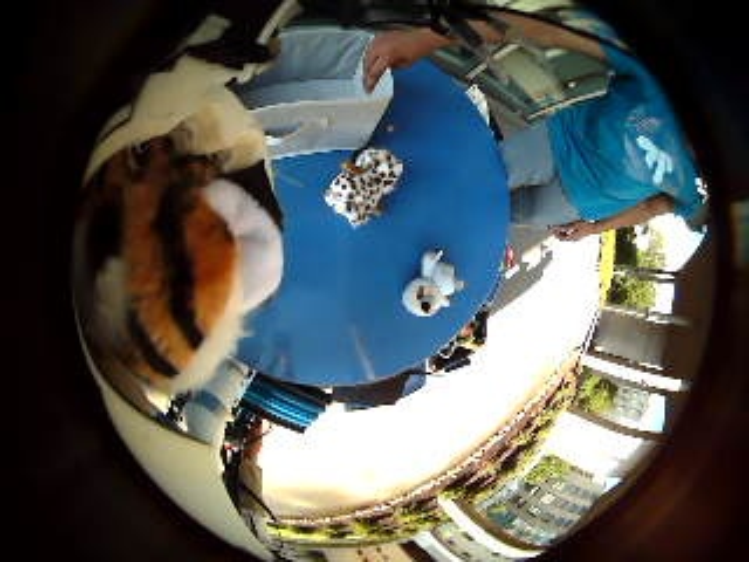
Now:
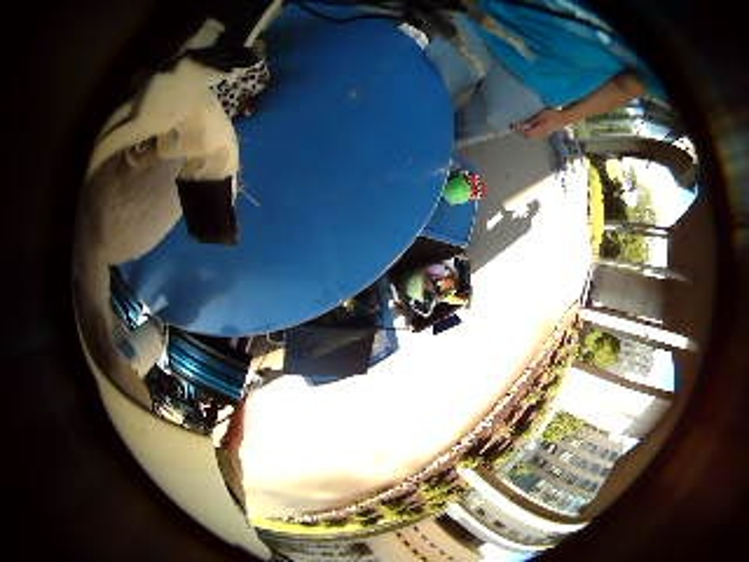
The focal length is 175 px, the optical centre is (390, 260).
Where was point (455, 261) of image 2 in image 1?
[477, 314]
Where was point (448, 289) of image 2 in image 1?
[467, 336]
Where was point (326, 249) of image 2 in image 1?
[419, 329]
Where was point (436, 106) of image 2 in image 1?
[500, 210]
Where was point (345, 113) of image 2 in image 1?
[444, 224]
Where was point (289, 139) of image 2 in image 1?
[406, 245]
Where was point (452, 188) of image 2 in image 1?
hidden
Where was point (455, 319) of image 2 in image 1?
[466, 360]
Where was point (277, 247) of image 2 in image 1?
[389, 327]
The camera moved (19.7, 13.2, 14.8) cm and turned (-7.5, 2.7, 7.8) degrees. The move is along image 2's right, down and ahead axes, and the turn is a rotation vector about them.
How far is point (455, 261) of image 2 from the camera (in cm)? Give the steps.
Match in image 1: (477, 314)
Lens distortion: too large to triangulate
Estimated depth ~ 115.6 cm
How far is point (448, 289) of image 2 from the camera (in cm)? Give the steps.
Match in image 1: (467, 336)
Lens distortion: too large to triangulate
Estimated depth ~ 113.5 cm
